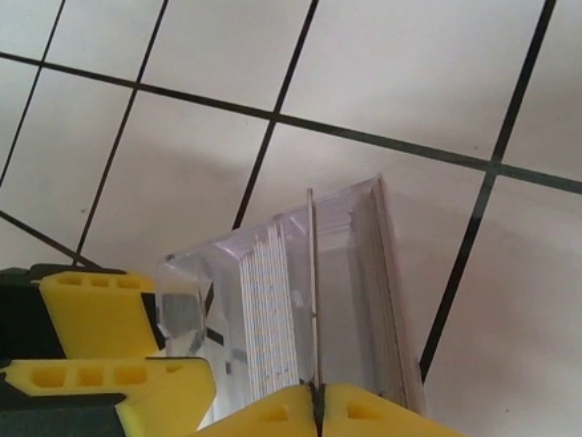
From the camera's viewpoint, is the spot at pixel [164, 85] closer in than the spot at pixel [340, 312]? Yes or no? -> No.
Work out how far the spot at pixel [71, 407] is from the camera's viewpoint. -> It's 0.144 meters away.
From the camera's point of view, is the spot at pixel [73, 421] or the spot at pixel [560, 9] farther away? -> The spot at pixel [560, 9] is the more distant one.
I'm trying to tell which is farther from the camera, the spot at pixel [144, 134] or the spot at pixel [548, 154]. -> Probably the spot at pixel [144, 134].
The spot at pixel [548, 154] from the spot at pixel [73, 421], distance? -> Around 0.167 meters, point to point.
